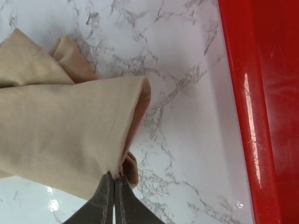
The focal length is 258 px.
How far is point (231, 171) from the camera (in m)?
0.220
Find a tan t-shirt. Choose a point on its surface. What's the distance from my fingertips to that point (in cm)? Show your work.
Where the fingertips would meet: pixel (114, 180), depth ≈ 14.9 cm
Tan t-shirt: pixel (41, 131), depth ≈ 21.2 cm
Forward = object depth - fingertip depth = 21.2 - 14.9 = 6.3 cm
Right of the fingertips ≈ -6.2 cm
Down from the fingertips ≈ -3.1 cm
Straight-line distance = √(forward² + right² + down²) = √(6.3² + (-6.2)² + (-3.1)²) = 9.4 cm
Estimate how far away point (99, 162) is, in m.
0.176
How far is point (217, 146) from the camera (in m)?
0.217
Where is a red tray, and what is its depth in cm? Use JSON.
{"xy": [277, 85], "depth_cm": 18.8}
